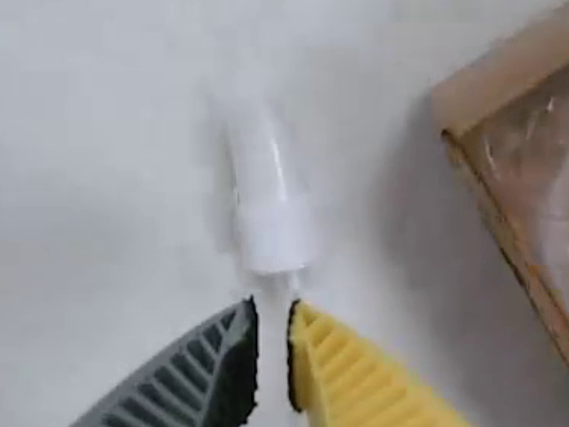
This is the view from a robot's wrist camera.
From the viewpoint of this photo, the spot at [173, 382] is 109 mm away.
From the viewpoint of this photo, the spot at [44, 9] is 184 mm away.
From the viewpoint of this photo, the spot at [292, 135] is 182 mm away.
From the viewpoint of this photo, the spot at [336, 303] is 195 mm away.
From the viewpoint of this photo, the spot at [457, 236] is 188 mm away.
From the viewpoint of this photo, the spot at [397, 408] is 104 mm away.
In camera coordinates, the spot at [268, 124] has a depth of 182 mm.
